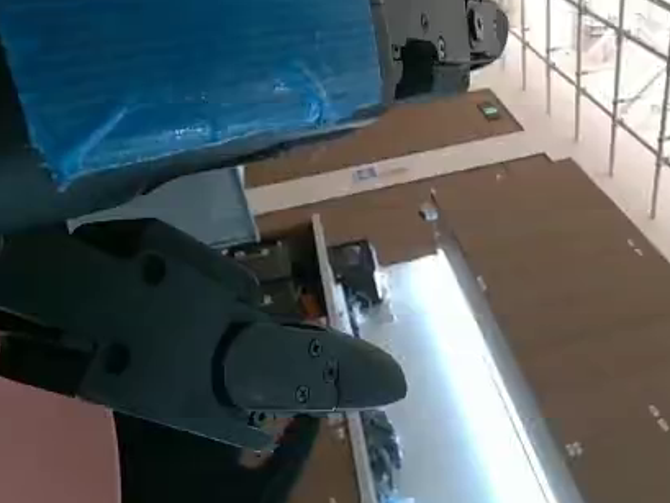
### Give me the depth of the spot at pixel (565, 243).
Looks like 2.97 m.

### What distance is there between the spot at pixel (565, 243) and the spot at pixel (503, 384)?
Roughly 0.84 m in a straight line.

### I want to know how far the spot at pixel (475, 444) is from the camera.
It's roughly 2.39 m from the lens.

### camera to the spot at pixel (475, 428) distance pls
Looks like 2.45 m.

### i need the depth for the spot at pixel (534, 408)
Around 2.30 m.

